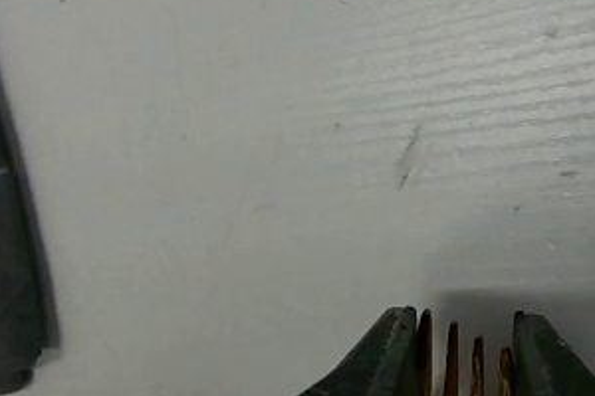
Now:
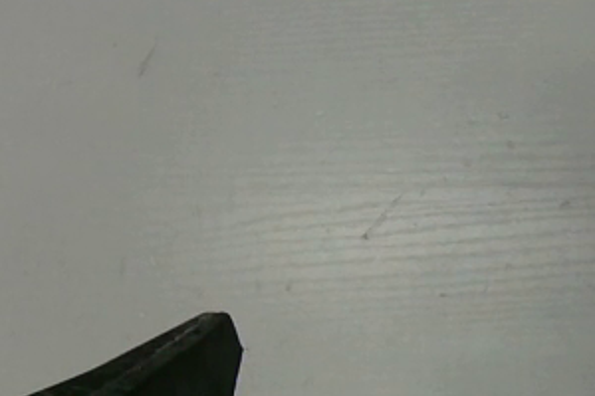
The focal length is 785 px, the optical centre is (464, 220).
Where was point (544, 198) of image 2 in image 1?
out of view
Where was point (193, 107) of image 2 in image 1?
[527, 243]
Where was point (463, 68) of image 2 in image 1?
out of view
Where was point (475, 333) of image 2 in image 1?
out of view
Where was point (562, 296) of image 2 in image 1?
out of view
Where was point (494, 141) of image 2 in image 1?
out of view
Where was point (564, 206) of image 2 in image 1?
out of view
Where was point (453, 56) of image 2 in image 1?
out of view
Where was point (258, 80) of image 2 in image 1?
out of view
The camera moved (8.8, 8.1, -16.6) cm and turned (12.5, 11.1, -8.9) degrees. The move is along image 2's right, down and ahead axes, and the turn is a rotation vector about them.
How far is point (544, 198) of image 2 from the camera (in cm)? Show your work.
Match in image 1: out of view, so can't triangulate
Depth by eye ≈ 28.0 cm
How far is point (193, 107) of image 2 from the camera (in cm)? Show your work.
Match in image 1: (527, 243)
Lens distortion: small
With the camera's turn undone = (527, 243) rotated by (-12.5, -11.1, 8.9) degrees = (356, 416)
Shift in y = 416 - 107 = 309 px
Pixels from centre = 416 - 220 = 196 px
Depth = (focal length * move down - pixels from centre * move ahead) / shift = (785 * 8.1 - 196 * (-16.6)) / 309 = (6358.5 - (-3253.6)) / 309 = 9612.1 / 309 = 31.1 cm
